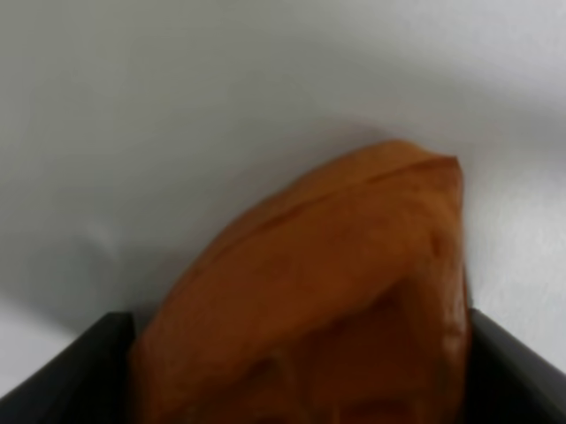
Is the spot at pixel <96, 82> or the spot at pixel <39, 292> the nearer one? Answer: the spot at pixel <96, 82>
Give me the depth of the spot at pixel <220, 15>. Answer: approx. 3.4 inches
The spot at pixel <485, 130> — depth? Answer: approx. 3.6 inches
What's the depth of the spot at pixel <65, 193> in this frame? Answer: approx. 4.0 inches
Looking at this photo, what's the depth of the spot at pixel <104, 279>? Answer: approx. 4.4 inches
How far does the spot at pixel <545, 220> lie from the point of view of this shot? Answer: approx. 4.0 inches
